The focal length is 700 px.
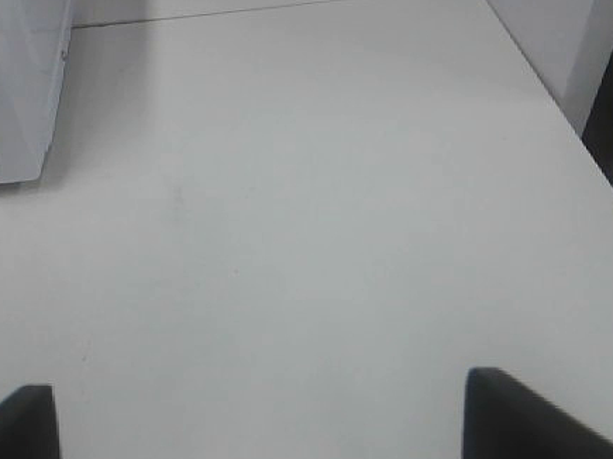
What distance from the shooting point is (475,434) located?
0.118 metres

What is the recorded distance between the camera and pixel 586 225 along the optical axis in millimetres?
493

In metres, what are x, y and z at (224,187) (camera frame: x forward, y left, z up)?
(0.523, 0.061, 0.031)

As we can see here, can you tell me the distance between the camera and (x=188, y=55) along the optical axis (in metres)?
0.648

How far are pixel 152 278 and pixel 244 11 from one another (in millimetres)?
348

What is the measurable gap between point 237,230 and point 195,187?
0.186 ft

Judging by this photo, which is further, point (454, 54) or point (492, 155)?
point (454, 54)

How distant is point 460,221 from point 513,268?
50mm

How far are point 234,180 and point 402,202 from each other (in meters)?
0.125

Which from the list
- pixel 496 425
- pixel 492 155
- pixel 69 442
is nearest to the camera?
pixel 496 425

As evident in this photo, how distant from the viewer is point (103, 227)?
49.5 cm

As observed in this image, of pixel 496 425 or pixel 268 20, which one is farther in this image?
pixel 268 20

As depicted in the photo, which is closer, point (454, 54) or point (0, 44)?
point (0, 44)

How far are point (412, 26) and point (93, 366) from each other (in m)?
0.441

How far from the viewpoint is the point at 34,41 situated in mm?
527

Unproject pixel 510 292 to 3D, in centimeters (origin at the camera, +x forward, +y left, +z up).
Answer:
(45.3, -12.7, -3.9)

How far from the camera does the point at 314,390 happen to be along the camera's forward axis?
40.2cm

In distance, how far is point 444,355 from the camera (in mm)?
419

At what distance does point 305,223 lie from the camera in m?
0.496

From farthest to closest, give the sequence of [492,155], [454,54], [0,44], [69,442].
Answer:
[454,54] > [492,155] > [0,44] > [69,442]

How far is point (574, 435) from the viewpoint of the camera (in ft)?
0.314

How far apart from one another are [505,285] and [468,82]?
0.223m

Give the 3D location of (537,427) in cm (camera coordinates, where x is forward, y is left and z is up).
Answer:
(9.8, -3.1, -2.7)
